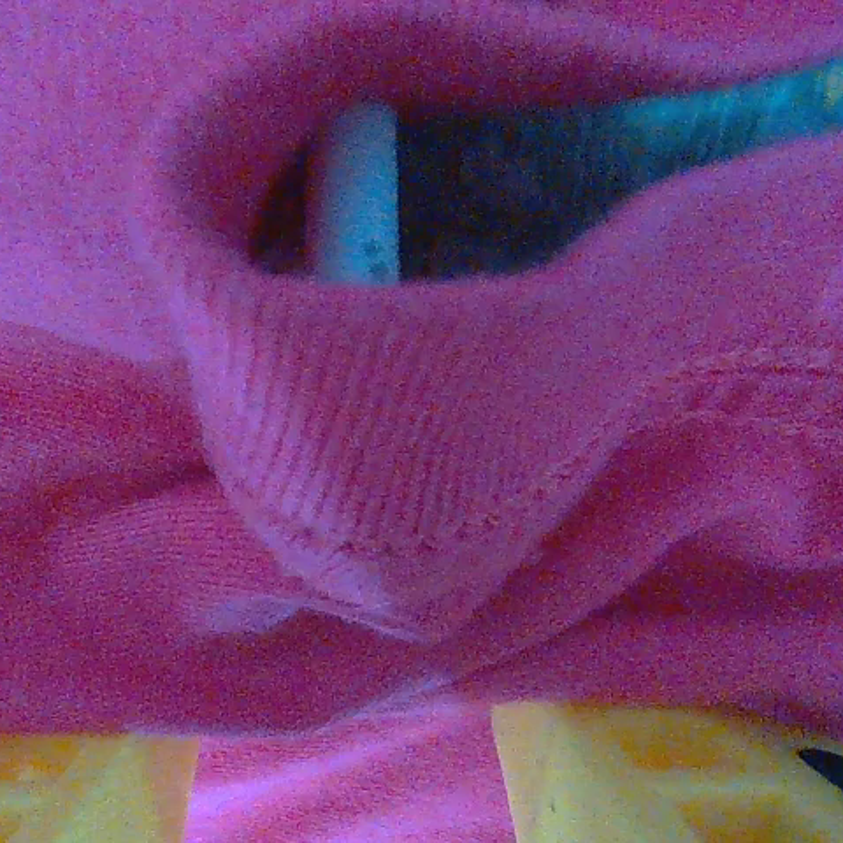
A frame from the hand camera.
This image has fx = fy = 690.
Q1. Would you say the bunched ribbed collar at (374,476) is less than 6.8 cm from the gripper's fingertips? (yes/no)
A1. yes

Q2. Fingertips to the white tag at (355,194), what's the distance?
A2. about 6 cm

